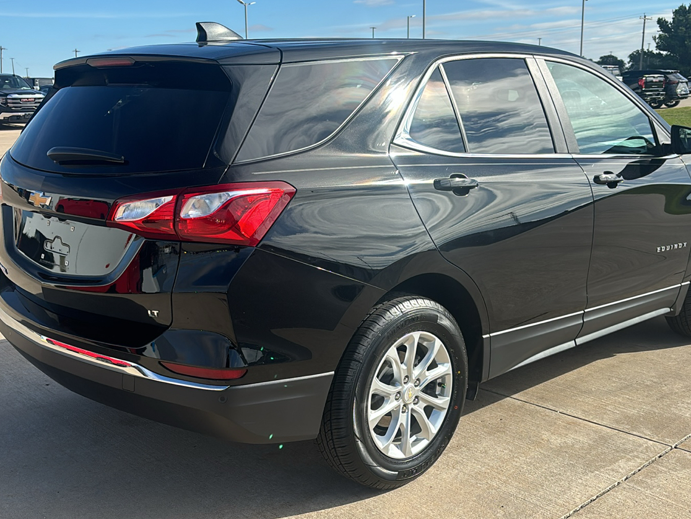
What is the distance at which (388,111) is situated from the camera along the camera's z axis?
10.6ft

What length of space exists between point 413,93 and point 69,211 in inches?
55.8

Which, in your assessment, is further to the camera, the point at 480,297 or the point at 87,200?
the point at 480,297

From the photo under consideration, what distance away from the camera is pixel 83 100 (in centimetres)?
332

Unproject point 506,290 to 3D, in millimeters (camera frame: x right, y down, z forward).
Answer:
(704, 136, 3565)

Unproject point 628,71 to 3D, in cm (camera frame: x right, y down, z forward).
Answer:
(1447, -958, 4160)

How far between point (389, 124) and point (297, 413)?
46.4 inches

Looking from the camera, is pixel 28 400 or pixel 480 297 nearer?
pixel 480 297

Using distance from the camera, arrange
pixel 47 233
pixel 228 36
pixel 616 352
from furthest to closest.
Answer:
1. pixel 616 352
2. pixel 228 36
3. pixel 47 233

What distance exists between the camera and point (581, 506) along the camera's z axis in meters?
3.07

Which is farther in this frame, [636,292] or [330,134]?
[636,292]

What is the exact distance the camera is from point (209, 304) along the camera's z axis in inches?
105

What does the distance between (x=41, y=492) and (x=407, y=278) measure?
1664 millimetres

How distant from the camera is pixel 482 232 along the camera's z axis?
3387mm

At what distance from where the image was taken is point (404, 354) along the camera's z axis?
10.5 ft

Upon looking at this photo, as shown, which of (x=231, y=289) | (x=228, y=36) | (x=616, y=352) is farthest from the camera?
(x=616, y=352)

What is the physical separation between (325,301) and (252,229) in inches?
14.4

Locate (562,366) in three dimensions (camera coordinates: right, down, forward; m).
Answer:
(1.25, 0.62, 4.68)

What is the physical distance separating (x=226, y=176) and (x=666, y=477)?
2.13 m

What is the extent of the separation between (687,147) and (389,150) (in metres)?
2.21

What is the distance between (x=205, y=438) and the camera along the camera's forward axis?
3734 mm

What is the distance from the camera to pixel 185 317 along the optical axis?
2695mm

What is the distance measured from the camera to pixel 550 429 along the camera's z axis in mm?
3770
